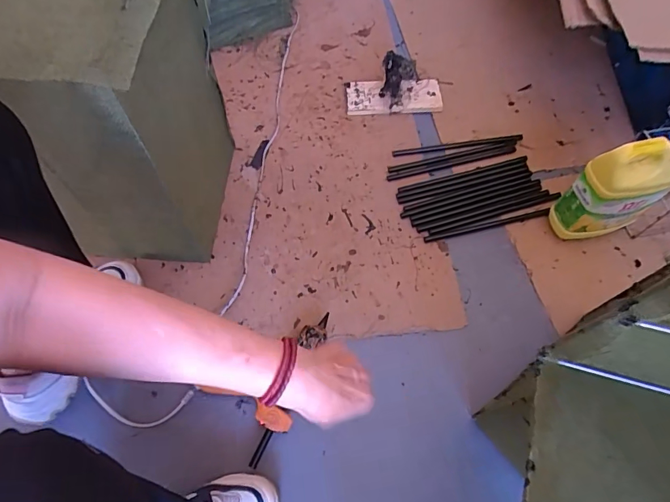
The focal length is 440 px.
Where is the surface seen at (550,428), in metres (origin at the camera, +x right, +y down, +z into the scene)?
(0.199, 0.164, 0.403)

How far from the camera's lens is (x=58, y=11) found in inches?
16.66

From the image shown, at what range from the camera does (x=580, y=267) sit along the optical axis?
0.771 meters

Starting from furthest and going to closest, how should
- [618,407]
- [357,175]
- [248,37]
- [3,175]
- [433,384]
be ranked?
1. [248,37]
2. [357,175]
3. [433,384]
4. [618,407]
5. [3,175]

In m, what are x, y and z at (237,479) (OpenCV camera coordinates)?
(-0.130, 0.305, 0.584)

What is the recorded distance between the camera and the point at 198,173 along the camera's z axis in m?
0.763

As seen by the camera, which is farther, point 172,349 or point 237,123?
point 237,123

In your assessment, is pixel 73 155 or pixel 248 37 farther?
pixel 248 37

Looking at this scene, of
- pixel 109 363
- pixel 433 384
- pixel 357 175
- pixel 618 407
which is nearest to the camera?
pixel 109 363

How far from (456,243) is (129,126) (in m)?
0.561

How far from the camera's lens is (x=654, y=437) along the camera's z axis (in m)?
0.393

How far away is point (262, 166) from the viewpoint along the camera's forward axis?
2.819 feet

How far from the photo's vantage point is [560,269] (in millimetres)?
771

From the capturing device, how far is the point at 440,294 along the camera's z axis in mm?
746

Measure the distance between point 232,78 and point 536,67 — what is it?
69.6cm

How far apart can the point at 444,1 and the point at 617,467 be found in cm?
113.9

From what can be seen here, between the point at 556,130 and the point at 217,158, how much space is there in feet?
2.251

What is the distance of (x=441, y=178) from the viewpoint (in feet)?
2.822

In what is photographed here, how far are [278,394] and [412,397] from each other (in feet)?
1.240

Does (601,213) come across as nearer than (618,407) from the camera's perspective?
No

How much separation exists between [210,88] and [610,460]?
2.274 feet

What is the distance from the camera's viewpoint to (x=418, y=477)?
2.044 ft

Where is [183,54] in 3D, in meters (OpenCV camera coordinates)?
(-0.205, -0.266, 0.593)
